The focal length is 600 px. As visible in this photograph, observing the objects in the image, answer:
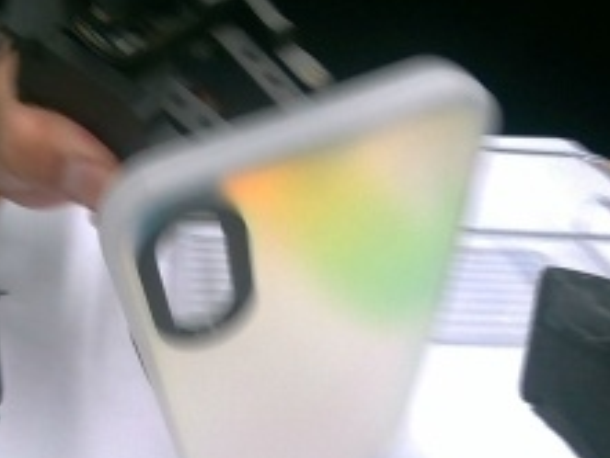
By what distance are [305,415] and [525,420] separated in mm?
161

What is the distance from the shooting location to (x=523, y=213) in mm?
464

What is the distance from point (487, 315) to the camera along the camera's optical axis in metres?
0.362

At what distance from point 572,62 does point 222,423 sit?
1.030 m

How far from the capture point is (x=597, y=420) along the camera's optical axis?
8.4cm

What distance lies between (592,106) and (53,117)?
1.090 meters

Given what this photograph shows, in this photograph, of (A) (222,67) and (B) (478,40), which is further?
(B) (478,40)

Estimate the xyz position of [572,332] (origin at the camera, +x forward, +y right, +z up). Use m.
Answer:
(0.089, 0.036, -0.014)

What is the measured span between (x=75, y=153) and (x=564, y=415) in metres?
0.121

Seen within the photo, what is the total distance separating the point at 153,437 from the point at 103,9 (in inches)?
6.91

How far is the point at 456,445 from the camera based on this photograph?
0.913ft

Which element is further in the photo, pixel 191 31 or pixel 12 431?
pixel 12 431

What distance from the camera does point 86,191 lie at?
0.488ft

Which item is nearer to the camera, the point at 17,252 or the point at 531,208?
the point at 17,252

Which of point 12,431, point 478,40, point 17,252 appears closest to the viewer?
point 12,431

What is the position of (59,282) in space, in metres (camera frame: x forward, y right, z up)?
(0.323, -0.139, -0.030)

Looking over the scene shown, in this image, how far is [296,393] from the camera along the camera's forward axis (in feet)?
0.560

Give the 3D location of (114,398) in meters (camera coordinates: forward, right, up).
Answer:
(0.262, -0.087, -0.078)

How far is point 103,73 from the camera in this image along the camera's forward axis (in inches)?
5.97

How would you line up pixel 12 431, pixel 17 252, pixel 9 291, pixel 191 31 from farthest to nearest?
pixel 17 252
pixel 9 291
pixel 12 431
pixel 191 31

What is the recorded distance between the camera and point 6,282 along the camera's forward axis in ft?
1.034

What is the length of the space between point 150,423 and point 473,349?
0.178 m

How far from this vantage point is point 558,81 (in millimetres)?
1055
